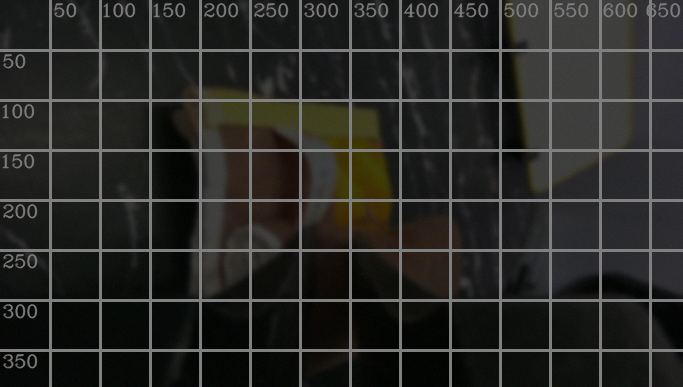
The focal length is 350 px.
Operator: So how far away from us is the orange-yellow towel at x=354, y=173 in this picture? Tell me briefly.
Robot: Approximately 17.8 centimeters.
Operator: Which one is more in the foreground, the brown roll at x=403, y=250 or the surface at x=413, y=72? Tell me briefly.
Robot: The brown roll at x=403, y=250 is nearer.
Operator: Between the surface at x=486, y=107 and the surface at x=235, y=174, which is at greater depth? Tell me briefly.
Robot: Looks like the surface at x=486, y=107.
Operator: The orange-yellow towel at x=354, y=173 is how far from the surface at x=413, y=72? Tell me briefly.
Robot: Straight line: 14.3 centimeters.
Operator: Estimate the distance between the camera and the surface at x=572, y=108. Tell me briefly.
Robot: Looks like 49.2 centimeters.
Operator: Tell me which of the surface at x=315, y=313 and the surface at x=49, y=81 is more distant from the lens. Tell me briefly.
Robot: The surface at x=315, y=313, it's more distant.
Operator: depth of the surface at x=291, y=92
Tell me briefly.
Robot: 17.3 centimeters from the camera.
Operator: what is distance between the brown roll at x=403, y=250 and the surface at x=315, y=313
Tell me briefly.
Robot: Roughly 4.9 centimeters.
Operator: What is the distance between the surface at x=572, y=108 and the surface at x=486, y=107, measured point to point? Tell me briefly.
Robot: About 16.3 centimeters.
